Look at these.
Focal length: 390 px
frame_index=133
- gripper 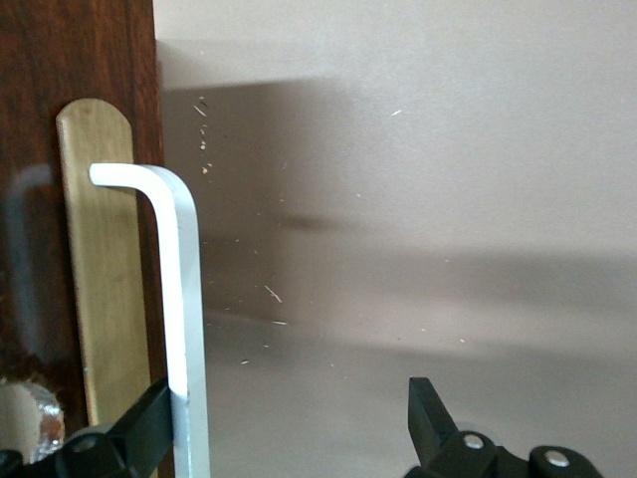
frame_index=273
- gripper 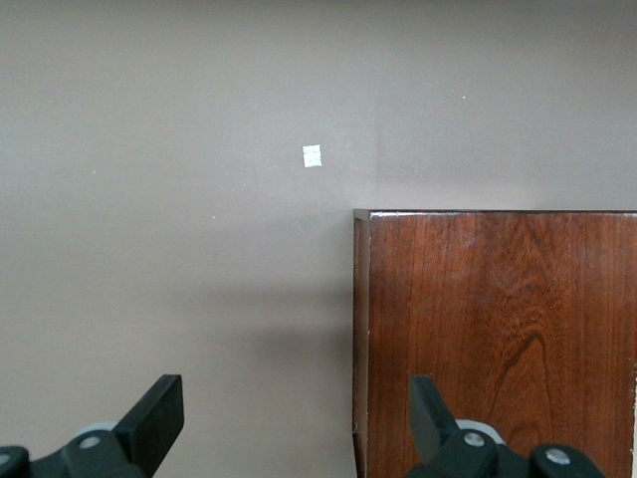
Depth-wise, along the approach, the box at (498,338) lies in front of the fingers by nineteen centimetres.
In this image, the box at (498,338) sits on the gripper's right.
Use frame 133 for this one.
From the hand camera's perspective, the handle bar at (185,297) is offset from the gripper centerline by five centimetres up.
